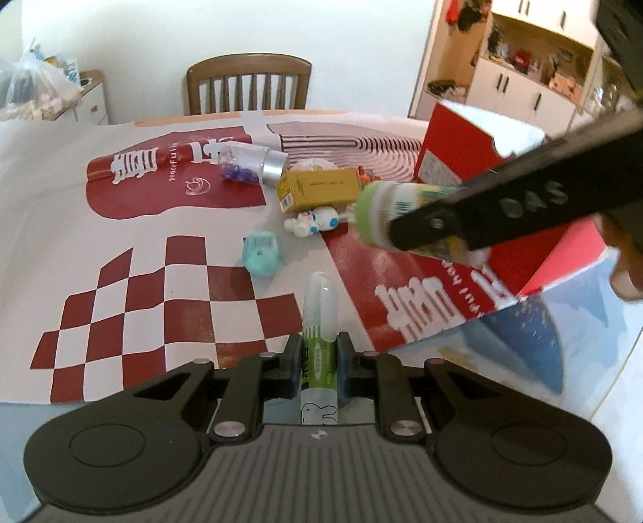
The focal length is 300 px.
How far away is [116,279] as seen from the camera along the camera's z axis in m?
0.195

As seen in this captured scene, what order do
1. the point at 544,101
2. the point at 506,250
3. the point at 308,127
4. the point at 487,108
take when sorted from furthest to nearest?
1. the point at 487,108
2. the point at 544,101
3. the point at 308,127
4. the point at 506,250

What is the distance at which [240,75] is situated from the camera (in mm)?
888

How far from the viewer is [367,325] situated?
20.5 centimetres

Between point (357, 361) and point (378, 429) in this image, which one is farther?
point (357, 361)

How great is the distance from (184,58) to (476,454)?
46.17 inches

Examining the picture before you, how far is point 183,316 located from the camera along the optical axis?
7.04 inches

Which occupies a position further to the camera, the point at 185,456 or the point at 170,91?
the point at 170,91

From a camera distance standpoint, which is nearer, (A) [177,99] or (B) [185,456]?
(B) [185,456]

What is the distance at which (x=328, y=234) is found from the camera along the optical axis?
0.264 metres

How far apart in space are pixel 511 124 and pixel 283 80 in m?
0.890

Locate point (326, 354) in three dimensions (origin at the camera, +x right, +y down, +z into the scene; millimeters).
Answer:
(4, 39, 134)

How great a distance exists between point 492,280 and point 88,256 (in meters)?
0.373

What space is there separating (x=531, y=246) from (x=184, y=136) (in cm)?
44.0

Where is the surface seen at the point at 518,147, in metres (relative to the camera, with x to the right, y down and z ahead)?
(0.324, -0.196, 0.381)

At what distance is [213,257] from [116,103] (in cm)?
104.7

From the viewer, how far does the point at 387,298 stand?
22.3 centimetres

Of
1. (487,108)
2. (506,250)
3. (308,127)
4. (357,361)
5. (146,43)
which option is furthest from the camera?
(487,108)

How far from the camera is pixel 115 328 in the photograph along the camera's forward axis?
167 millimetres

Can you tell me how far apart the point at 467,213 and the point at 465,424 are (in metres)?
0.060

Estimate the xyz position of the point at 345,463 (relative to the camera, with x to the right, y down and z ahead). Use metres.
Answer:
(0.005, 0.038, 0.050)

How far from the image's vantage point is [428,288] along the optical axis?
235mm

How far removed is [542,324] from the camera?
227 mm
